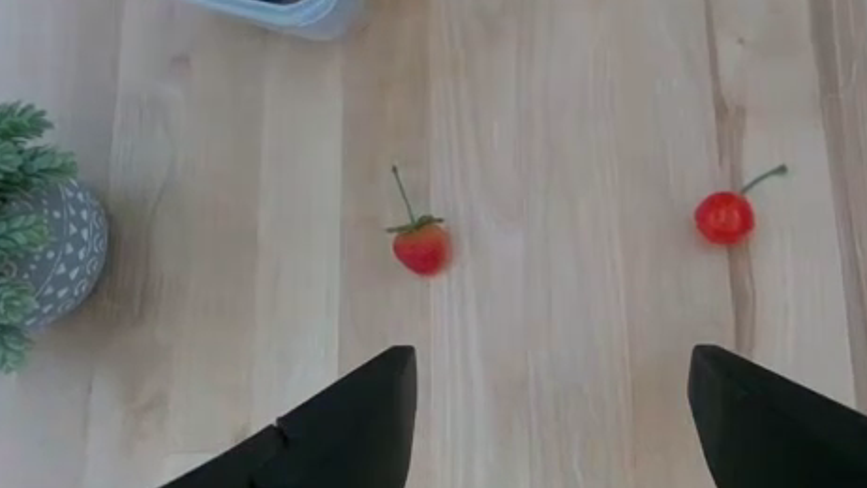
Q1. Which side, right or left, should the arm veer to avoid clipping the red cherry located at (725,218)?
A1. left

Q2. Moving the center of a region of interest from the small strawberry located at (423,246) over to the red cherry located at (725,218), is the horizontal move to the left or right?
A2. right

